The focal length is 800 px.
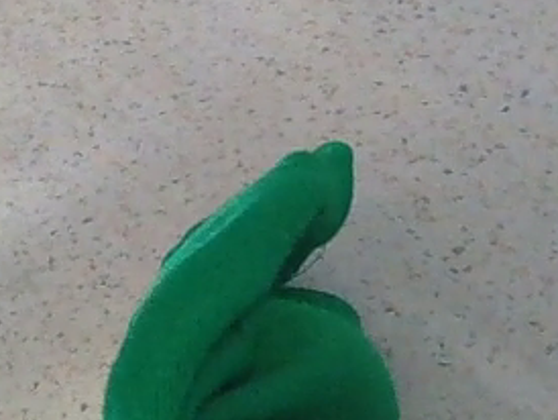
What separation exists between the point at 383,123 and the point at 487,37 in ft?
0.216

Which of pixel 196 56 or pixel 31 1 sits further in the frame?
pixel 31 1

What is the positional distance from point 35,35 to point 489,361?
1.029ft

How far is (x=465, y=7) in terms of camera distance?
413mm

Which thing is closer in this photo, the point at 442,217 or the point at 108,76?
the point at 442,217

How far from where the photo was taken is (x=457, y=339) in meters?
0.335

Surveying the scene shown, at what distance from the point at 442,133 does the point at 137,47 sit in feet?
0.575

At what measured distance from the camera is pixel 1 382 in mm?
362

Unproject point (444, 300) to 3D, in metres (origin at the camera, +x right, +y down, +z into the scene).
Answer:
(0.068, 0.038, 0.343)

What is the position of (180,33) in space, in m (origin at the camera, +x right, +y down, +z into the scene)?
(-0.055, -0.098, 0.443)

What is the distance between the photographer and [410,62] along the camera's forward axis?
0.404m

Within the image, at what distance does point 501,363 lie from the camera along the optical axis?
327 mm

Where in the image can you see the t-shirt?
[267, 355]

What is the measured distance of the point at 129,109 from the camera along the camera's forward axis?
425 mm

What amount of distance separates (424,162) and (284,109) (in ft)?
0.247

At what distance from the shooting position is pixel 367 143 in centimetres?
38.7

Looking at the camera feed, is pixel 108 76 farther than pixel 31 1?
No

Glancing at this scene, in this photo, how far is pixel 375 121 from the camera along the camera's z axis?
392 mm
